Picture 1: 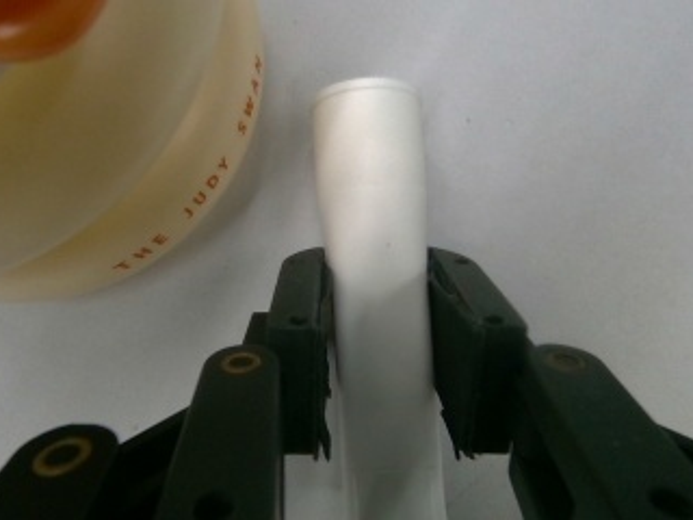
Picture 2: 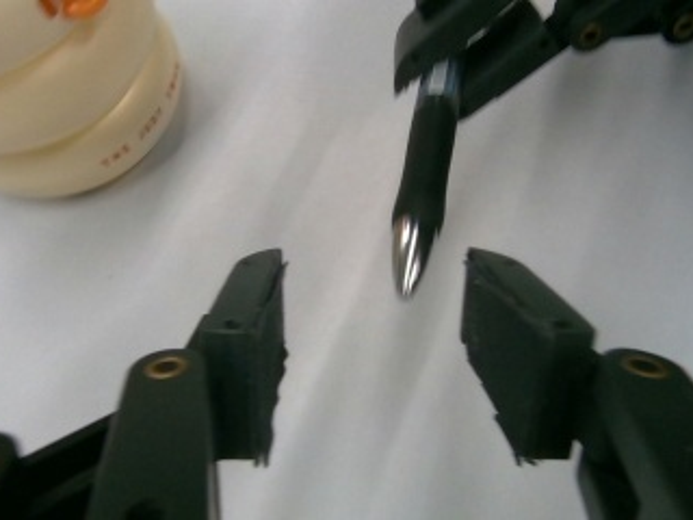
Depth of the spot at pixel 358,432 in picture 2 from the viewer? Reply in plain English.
Seen from the camera, the spot at pixel 358,432 in picture 2 lies at a depth of 16.6 centimeters.
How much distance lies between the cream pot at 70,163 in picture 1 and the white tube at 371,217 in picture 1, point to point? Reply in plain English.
The vector from the cream pot at 70,163 in picture 1 to the white tube at 371,217 in picture 1 has a length of 4.5 centimeters.
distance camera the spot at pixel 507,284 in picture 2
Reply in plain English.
The distance from the camera to the spot at pixel 507,284 in picture 2 is 8.6 centimeters.
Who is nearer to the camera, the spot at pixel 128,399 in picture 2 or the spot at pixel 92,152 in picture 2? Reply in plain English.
Depth-wise, of the spot at pixel 128,399 in picture 2 and the spot at pixel 92,152 in picture 2, the nearer is the spot at pixel 128,399 in picture 2.
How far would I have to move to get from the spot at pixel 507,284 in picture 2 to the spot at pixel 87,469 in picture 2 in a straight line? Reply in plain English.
A straight line from the spot at pixel 507,284 in picture 2 to the spot at pixel 87,469 in picture 2 would be 7.4 centimeters long.
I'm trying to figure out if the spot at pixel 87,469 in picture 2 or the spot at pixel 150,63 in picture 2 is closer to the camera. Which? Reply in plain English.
Between the spot at pixel 87,469 in picture 2 and the spot at pixel 150,63 in picture 2, the one closer to the camera is the spot at pixel 87,469 in picture 2.
